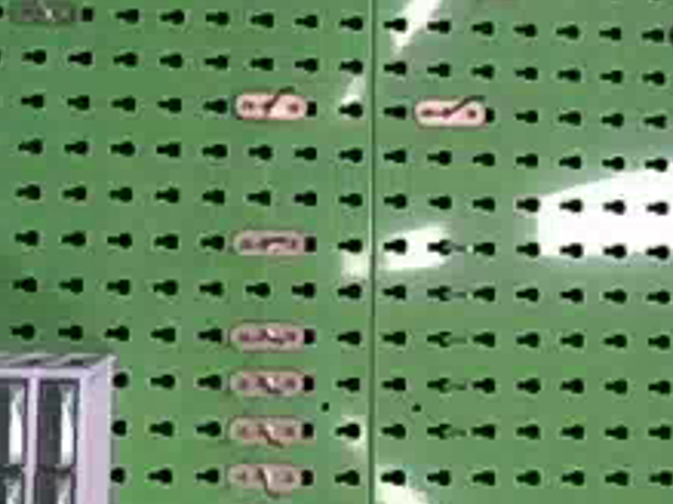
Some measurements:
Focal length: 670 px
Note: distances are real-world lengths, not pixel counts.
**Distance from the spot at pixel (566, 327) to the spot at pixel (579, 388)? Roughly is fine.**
3 inches.

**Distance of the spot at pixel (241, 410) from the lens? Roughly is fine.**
28 inches.

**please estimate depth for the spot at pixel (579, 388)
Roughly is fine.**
31 inches.

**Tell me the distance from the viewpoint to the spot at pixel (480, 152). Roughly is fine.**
30 inches.

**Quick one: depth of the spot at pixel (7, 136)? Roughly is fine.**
26 inches.

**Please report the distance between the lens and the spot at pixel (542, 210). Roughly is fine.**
31 inches.

